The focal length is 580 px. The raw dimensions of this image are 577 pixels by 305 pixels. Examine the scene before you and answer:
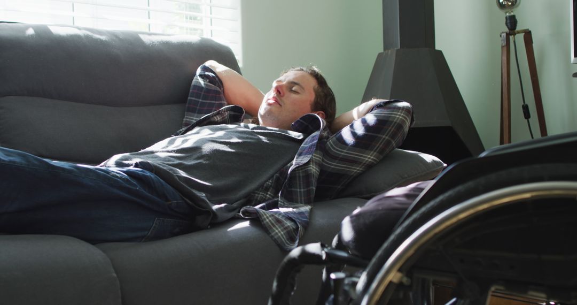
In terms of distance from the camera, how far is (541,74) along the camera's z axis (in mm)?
3271

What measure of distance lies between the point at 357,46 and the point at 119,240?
294 centimetres

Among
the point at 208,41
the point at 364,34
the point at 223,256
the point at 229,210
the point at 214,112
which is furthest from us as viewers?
the point at 364,34

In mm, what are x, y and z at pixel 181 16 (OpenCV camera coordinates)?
(-584, -745, 3160)

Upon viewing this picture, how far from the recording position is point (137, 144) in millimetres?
1829

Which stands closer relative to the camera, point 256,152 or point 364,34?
point 256,152

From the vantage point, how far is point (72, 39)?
1.83 metres

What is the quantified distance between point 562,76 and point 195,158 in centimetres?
241

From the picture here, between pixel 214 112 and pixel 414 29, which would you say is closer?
pixel 214 112

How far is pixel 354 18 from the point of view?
3.86 metres

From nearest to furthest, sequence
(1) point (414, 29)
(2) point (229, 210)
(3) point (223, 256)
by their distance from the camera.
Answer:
(3) point (223, 256) < (2) point (229, 210) < (1) point (414, 29)

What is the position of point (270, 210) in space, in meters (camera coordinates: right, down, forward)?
(-0.05, 0.15, 1.45)

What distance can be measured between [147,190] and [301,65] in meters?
2.38

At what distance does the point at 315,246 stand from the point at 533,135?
2.93 meters

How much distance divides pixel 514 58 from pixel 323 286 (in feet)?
9.62

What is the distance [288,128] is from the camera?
1851 millimetres

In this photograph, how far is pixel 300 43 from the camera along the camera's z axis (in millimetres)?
3553

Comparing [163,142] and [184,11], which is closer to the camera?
[163,142]

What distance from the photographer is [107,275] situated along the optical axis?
1.03 meters

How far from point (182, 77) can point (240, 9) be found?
1338 mm

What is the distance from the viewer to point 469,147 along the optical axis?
115 inches

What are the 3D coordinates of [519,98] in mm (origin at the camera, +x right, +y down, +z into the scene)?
(1363, -318, 3410)

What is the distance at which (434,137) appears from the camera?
115 inches
